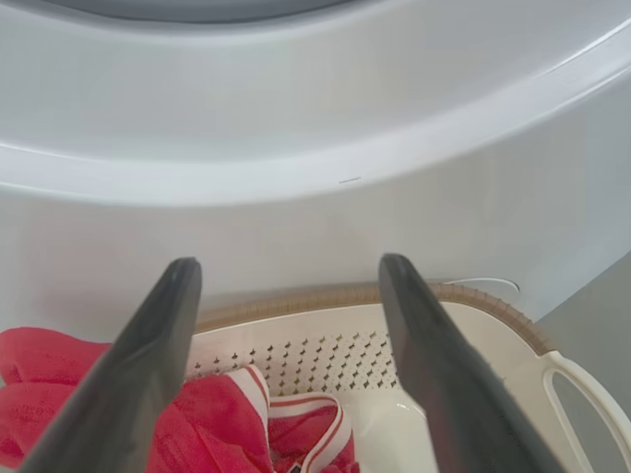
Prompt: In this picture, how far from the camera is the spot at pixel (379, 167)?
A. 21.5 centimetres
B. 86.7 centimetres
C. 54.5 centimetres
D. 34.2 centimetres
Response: A. 21.5 centimetres

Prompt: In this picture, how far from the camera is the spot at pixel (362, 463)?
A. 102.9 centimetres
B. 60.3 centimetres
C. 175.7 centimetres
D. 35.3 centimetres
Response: D. 35.3 centimetres

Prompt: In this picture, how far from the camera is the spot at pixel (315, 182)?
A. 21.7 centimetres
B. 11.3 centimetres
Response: A. 21.7 centimetres

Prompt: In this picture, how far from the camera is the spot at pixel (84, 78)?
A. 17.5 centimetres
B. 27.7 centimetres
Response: A. 17.5 centimetres

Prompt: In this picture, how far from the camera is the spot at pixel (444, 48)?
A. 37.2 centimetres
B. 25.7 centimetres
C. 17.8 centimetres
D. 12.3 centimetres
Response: C. 17.8 centimetres

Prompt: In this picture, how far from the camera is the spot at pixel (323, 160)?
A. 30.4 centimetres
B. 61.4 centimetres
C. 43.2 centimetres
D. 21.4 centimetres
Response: D. 21.4 centimetres

